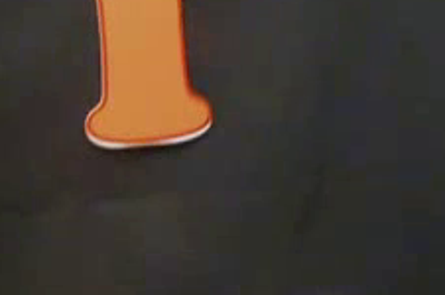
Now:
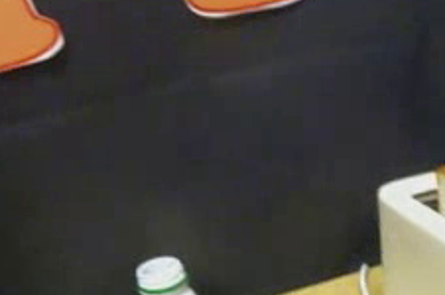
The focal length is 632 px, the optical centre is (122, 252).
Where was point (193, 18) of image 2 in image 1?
[90, 146]
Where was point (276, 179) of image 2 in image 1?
out of view
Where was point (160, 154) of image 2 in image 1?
[37, 269]
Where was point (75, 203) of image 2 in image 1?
out of view
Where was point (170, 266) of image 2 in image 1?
out of view
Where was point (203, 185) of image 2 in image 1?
out of view
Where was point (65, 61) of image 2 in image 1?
out of view
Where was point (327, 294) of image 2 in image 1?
out of view
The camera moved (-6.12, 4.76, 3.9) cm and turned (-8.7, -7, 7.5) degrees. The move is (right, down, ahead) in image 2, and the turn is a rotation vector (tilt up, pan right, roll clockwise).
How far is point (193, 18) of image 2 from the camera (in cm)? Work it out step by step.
Same point in image 1: (90, 146)
Lens distortion: too large to triangulate
Depth by eye ≈ 70.8 cm
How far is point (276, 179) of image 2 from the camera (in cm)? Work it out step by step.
Same point in image 1: out of view, so can't triangulate
Depth by eye ≈ 78.9 cm
